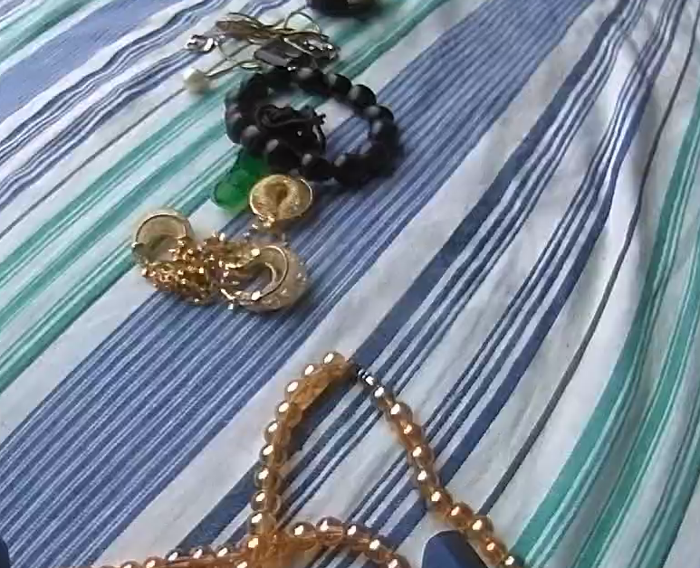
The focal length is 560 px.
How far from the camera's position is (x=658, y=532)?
144 mm

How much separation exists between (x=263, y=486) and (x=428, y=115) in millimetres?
173

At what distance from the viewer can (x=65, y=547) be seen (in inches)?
5.16

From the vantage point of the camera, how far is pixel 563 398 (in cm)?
16.7

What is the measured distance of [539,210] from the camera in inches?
8.31

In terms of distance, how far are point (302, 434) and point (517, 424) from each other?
0.065 m

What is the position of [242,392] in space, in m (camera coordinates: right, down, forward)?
(-0.032, 0.032, 0.163)

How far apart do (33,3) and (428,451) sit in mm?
394

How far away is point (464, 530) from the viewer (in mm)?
142

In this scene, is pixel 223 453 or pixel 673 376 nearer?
pixel 223 453

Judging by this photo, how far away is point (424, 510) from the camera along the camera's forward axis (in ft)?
0.476

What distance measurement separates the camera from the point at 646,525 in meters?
0.145

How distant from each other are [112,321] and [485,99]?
19.0cm

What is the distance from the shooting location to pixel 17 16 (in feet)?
1.037

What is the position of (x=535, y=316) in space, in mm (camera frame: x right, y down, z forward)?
(64, 9, 184)

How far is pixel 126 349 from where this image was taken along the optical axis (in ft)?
0.557

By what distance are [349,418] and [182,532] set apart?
0.058 m

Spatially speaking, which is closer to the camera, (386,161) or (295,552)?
(295,552)

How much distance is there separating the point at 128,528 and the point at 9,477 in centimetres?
4.5

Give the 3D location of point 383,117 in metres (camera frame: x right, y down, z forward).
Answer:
(0.016, -0.069, 0.227)

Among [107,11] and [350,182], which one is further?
[107,11]

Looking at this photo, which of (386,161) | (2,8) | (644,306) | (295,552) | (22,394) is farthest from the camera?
(2,8)

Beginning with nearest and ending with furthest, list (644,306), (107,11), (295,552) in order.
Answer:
(295,552), (644,306), (107,11)
